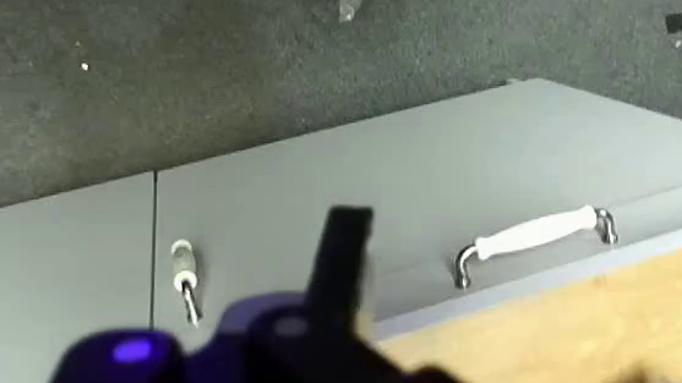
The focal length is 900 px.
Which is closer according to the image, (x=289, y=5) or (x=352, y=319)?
(x=352, y=319)

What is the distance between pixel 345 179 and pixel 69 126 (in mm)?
481

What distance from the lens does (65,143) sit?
1.313 meters

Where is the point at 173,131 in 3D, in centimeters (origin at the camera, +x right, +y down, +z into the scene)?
(-24.2, -8.8, 133.6)

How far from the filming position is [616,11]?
4.653 ft

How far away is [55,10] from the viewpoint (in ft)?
4.146

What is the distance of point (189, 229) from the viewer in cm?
98.2

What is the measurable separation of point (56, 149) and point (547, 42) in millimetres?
758

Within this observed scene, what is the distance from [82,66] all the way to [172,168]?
0.628ft

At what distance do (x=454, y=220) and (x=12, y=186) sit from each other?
2.483ft

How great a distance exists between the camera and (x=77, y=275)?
908 mm

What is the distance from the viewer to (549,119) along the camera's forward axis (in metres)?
1.104

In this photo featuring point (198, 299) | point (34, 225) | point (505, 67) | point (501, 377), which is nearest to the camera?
point (501, 377)

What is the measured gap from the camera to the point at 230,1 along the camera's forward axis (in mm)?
1303

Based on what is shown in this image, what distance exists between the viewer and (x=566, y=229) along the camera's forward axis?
2.271 ft

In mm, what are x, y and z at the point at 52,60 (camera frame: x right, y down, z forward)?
(-396, -182, 1280)

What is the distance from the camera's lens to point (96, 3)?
1270 mm

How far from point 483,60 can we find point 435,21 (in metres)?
0.101

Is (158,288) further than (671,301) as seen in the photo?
Yes

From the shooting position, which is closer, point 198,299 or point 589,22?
point 198,299

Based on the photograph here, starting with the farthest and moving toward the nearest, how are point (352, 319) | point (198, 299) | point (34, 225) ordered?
point (34, 225) → point (198, 299) → point (352, 319)

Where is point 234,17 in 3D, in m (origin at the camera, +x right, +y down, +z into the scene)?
(-0.152, -0.252, 1.310)

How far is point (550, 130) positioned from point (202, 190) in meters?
0.436
